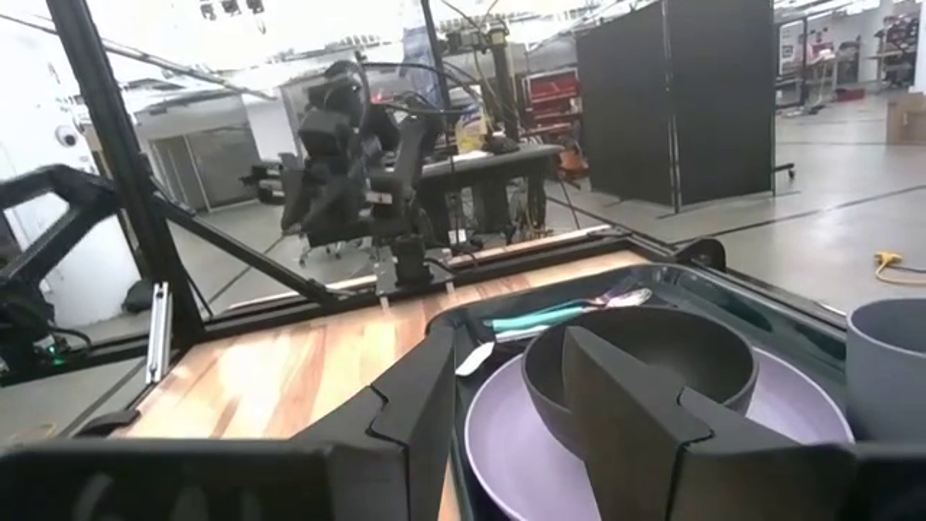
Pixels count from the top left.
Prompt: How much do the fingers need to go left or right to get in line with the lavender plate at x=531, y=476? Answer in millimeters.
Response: 38 millimeters right

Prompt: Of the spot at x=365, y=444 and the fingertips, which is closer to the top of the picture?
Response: the fingertips

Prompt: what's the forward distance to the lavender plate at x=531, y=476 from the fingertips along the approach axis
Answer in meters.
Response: 0.167 meters

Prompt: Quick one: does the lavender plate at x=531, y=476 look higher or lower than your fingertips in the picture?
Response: lower

